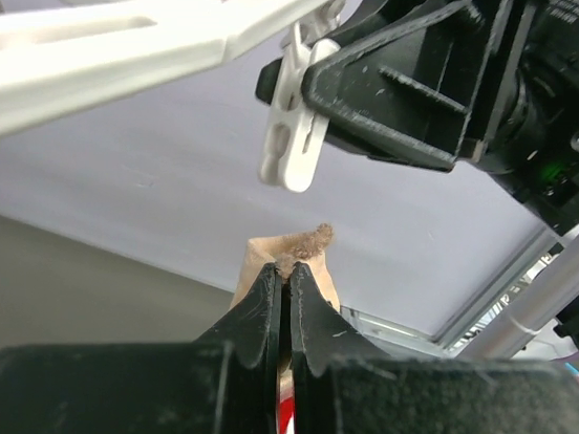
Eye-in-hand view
- Camera-to-spot at pixel [124, 257] range?
- 702 millimetres
- Does the spot at pixel [325, 104] or the spot at pixel [164, 300] sit farther from the camera?
- the spot at pixel [164, 300]
- Which would the camera see as farther away: the spot at pixel [505, 277] or the white clip seen at [294, 135]?
- the spot at pixel [505, 277]
